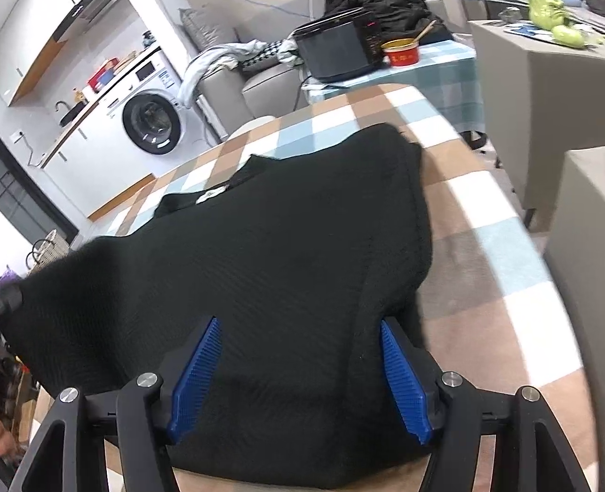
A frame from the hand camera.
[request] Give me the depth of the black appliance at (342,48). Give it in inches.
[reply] That's 29.2 inches.
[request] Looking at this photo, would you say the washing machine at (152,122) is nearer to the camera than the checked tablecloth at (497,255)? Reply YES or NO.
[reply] NO.
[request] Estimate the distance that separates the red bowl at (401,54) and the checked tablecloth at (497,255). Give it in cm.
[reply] I get 83.5 centimetres.
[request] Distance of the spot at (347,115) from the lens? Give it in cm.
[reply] I'd estimate 42.2 centimetres.
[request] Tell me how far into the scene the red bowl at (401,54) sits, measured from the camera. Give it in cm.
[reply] Somewhere near 71.6 centimetres.
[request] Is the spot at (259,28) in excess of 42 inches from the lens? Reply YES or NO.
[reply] YES.
